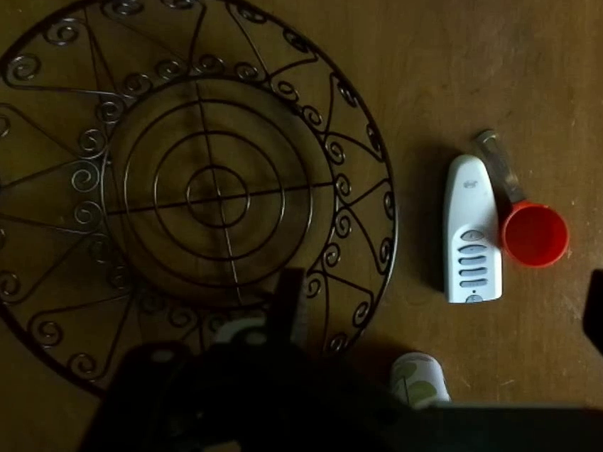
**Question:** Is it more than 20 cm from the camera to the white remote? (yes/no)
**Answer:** yes

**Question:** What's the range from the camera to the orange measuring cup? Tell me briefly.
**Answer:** The camera sees the orange measuring cup at a depth of 41.8 cm.

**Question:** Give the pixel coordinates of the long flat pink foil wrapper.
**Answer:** The camera can't see the long flat pink foil wrapper from here.

